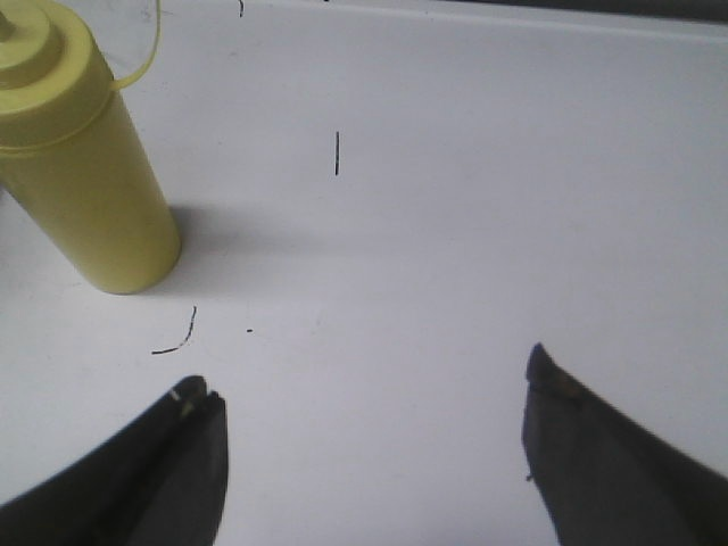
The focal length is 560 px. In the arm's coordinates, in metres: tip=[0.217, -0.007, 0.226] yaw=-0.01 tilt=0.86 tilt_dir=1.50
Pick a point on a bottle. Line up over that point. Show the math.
Bottle: at (74, 164)
Going straight down, the gripper lands at: (348, 507)
Offset right in the image ≈ -0.114 m
Offset up in the image ≈ 0.118 m
Image right, in the arm's axes = (cos(yaw), sin(yaw)) = (cos(-0.01), sin(-0.01)) = (1.000, -0.010)
Image up, in the arm's axes = (-sin(yaw), cos(yaw)) = (0.010, 1.000)
Move = offset right × image right + offset up × image up = -0.114 × (1.000, -0.010) + 0.118 × (0.010, 1.000) = (-0.113, 0.119) m
Target = tip + move = (0.217, -0.007) + (-0.113, 0.119) = (0.104, 0.112) m
Length of the move = √((-0.113)² + 0.119²) = 0.164 m
Lined up to begin with (within 0.02 m)? 0.164 ≥ 0.02, so no
